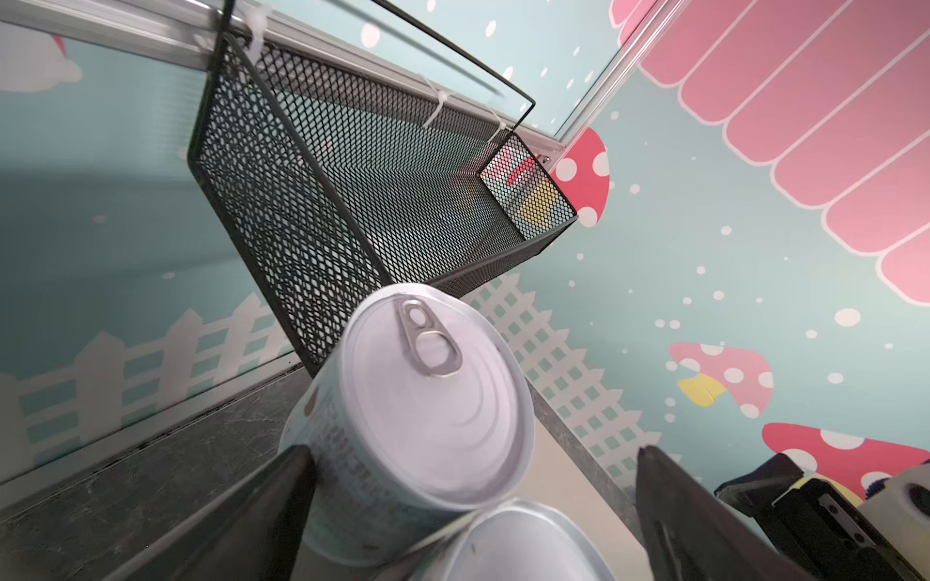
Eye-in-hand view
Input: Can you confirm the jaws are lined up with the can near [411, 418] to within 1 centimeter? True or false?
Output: false
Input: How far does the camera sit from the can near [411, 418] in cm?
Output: 9.1 centimeters
